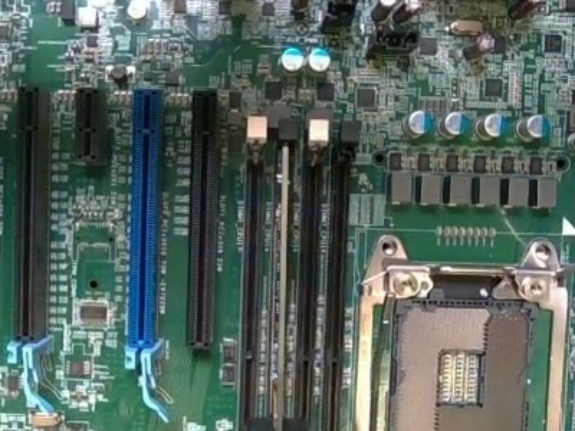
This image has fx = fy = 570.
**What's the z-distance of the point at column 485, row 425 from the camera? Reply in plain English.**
It's roughly 21.3 cm from the lens.

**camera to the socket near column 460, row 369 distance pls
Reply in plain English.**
About 21.3 cm from the camera.

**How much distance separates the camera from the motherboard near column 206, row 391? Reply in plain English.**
About 20.6 cm.

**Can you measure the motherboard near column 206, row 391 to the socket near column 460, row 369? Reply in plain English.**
About 9.4 cm, straight-line.

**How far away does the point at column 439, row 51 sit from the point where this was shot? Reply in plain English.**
It's about 21.1 cm away.

